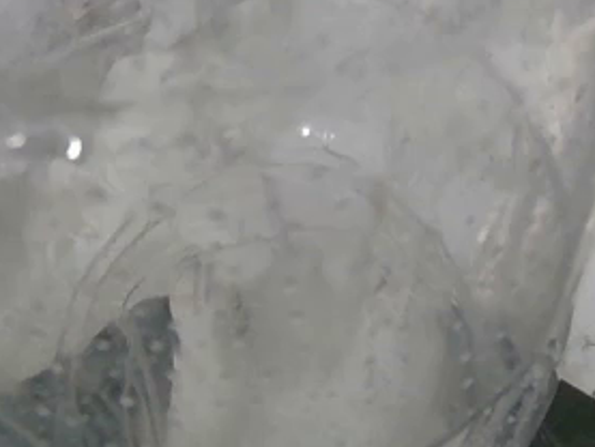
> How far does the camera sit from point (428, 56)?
26.9cm
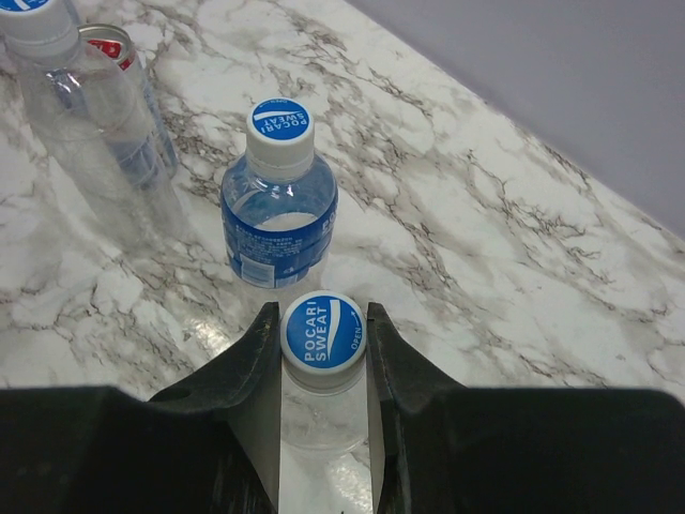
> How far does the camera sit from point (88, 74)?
22.4cm
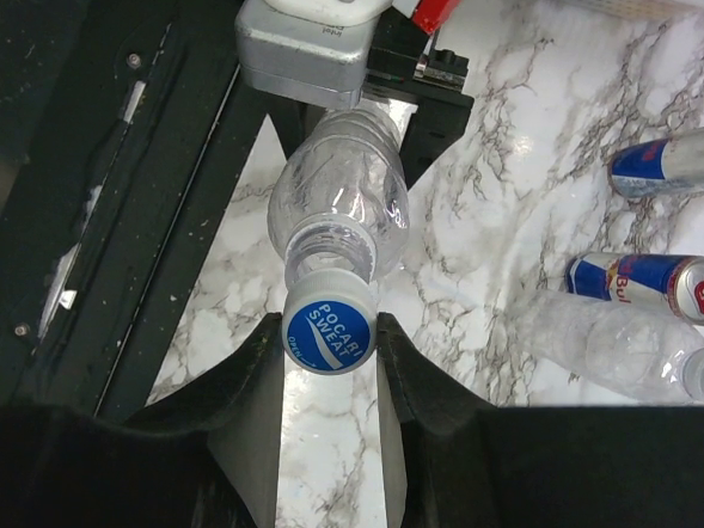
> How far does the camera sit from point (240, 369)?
9.8cm
